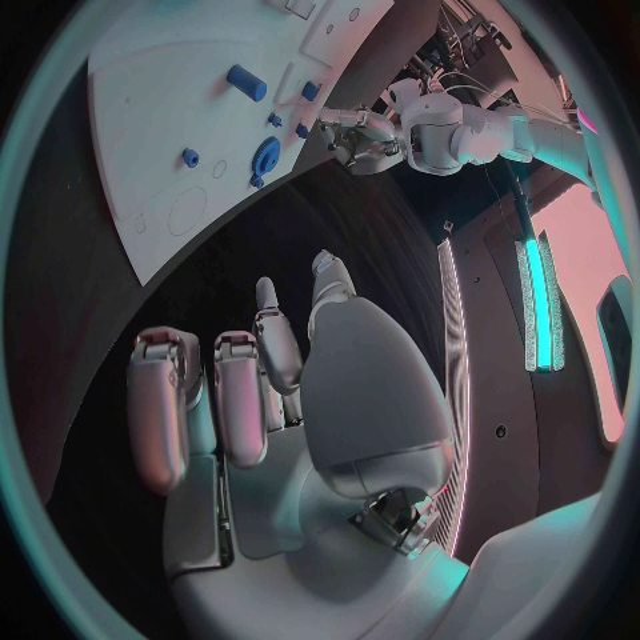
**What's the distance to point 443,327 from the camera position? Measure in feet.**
~5.0 ft

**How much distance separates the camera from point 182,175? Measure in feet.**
~0.5 ft

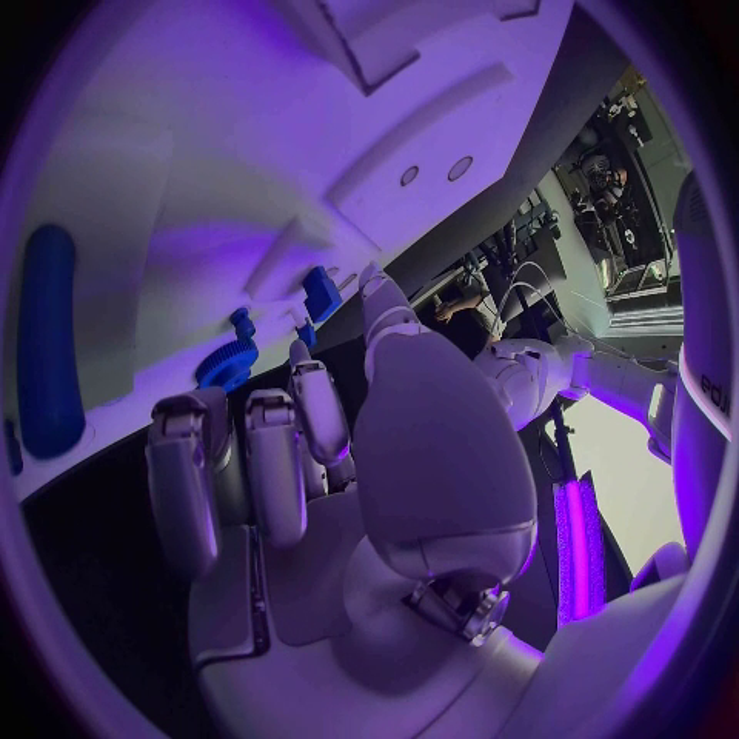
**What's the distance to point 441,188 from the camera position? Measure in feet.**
~0.4 ft

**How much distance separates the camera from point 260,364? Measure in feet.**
~0.9 ft

